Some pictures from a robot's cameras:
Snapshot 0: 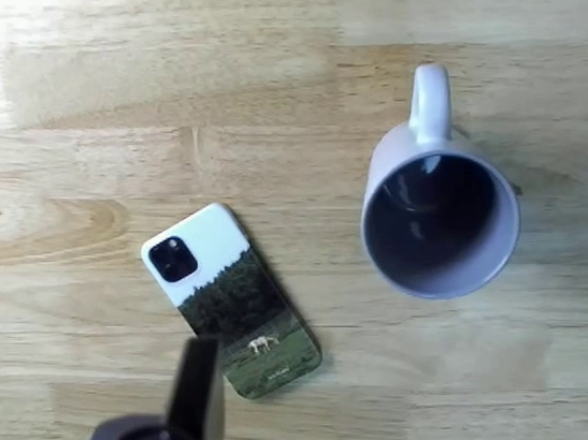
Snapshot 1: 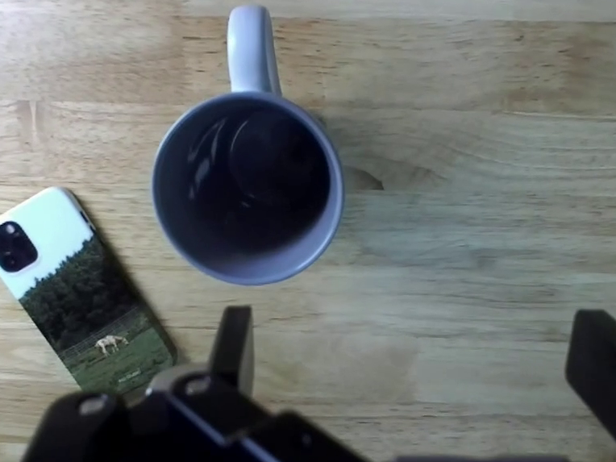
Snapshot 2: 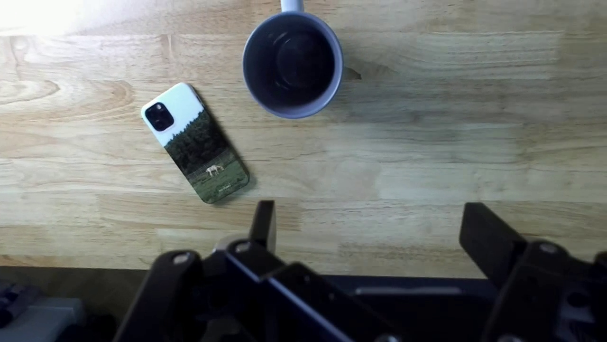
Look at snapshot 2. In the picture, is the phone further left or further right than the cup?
left
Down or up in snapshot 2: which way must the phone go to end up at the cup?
up
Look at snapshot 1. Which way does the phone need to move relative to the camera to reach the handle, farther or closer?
closer
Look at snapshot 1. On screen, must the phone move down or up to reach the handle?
up
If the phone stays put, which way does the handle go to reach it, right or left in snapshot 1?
left
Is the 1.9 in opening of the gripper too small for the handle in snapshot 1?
No.
